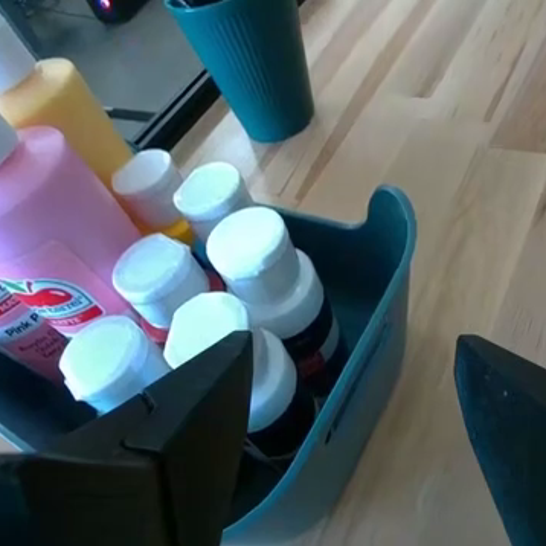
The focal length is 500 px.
Determine the left-right offset of the pink bottle at column 25, row 211 from the fingertips. Round it. Reply in plain English.
Answer: 10 centimetres to the left to line up with the pink bottle at column 25, row 211.
Quick sanity check: is the teal bin at column 360, row 253 closer than 30 centimetres to the end effector tips? Write 1 for yes and 0 for no.
Answer: 1
From the gripper's perspective, how far above or below its aim is the yellow bottle at column 38, row 92? Round it. Tell me briefly.
Answer: A correction of 6 centimetres up.
The yellow bottle at column 38, row 92 — depth? Round it. Tell me briefly.
Answer: Around 18 centimetres.
